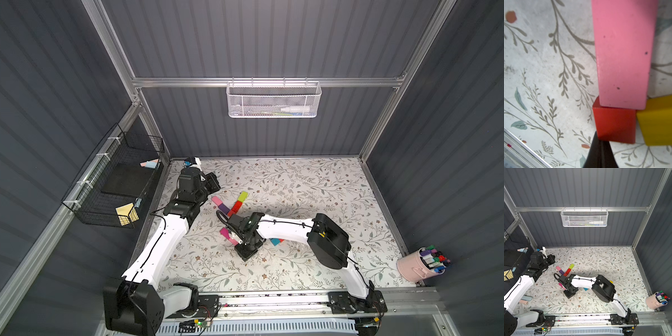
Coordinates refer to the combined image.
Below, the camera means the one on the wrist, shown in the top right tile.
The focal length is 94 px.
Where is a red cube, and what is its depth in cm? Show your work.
Position in the image: (615, 124)
Edge pixels: (594, 117), (636, 122)
Size in the image = sqrt((636 - 594)**2 + (122 - 117)**2) = 42 px
True size ~ 2.9 cm
Depth = focal length * true size / size in the image = 94 * 2.9 / 42 = 6.5 cm
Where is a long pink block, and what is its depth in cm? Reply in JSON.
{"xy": [623, 51], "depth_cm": 4.7}
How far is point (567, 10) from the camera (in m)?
0.060
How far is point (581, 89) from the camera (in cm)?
8.1
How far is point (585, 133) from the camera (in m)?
0.100
